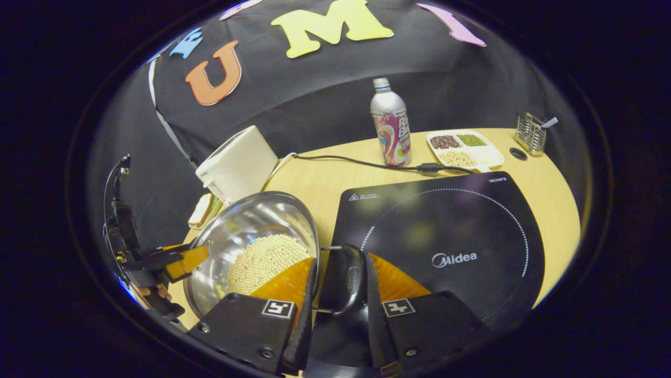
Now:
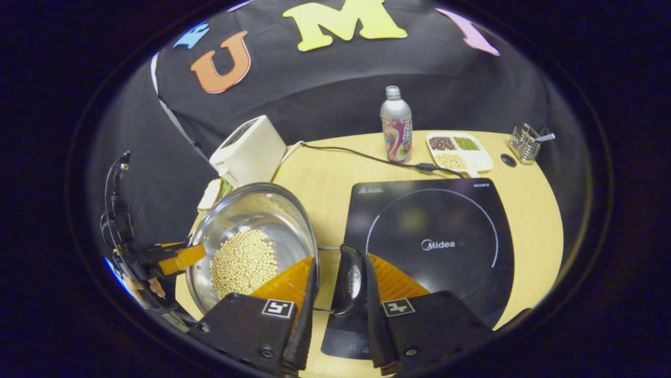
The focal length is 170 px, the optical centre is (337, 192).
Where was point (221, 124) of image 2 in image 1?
[215, 137]
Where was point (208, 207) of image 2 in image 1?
[197, 221]
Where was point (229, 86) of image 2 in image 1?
[222, 97]
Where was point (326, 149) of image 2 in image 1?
[318, 159]
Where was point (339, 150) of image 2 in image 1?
[332, 159]
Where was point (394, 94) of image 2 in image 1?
[383, 86]
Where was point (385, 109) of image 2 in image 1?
[375, 103]
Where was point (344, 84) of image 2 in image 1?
[335, 89]
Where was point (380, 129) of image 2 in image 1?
[374, 134]
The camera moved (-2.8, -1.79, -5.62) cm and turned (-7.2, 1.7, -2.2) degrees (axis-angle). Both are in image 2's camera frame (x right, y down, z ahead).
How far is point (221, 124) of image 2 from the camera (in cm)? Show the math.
In image 1: (215, 137)
Lens distortion: too large to triangulate
Depth by eye ≈ 60.0 cm
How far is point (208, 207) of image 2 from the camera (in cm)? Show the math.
In image 1: (197, 221)
Lens distortion: too large to triangulate
Depth by eye ≈ 44.6 cm
